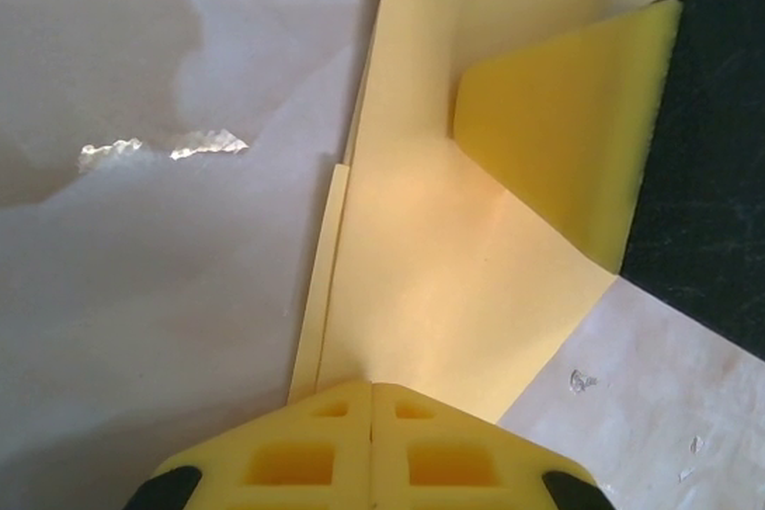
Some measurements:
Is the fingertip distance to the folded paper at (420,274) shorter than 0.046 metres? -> Yes.
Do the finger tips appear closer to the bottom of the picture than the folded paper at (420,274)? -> Yes.
